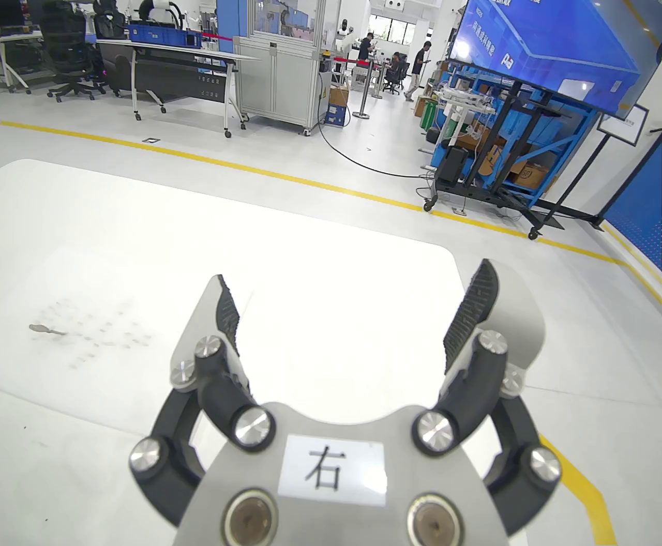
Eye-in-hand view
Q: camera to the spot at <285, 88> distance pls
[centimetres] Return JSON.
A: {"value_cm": 265.0}
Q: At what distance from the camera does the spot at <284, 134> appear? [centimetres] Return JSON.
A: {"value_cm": 299.5}
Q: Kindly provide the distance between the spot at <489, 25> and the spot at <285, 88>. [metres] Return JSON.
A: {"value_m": 1.995}
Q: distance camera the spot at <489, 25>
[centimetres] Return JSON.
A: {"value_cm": 140.8}
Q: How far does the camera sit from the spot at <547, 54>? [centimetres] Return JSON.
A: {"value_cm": 144.6}
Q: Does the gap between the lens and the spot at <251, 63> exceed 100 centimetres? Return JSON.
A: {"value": true}
